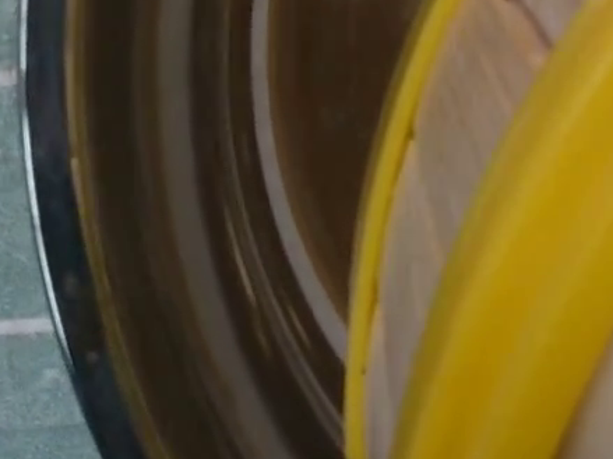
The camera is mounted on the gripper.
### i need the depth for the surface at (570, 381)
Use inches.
3 in

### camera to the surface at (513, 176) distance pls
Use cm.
7 cm

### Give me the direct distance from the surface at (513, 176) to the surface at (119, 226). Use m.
0.11 m

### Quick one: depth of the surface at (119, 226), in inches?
7 in

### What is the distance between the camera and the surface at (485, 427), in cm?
7 cm

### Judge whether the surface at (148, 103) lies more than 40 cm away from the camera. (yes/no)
no

